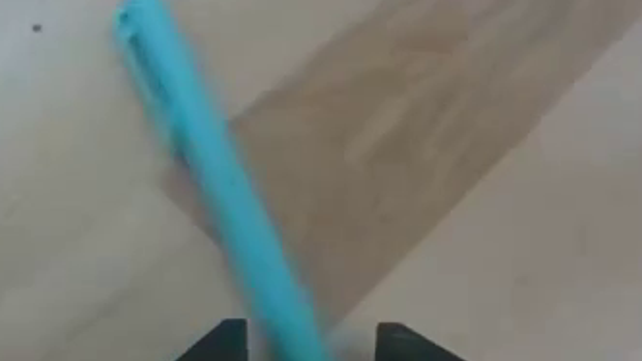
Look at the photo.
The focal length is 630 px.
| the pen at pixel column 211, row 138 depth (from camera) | 5 inches |
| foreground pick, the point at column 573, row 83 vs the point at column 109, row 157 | the point at column 109, row 157 |
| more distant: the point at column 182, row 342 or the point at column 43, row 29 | the point at column 43, row 29 |
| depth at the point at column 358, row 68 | 6 inches |
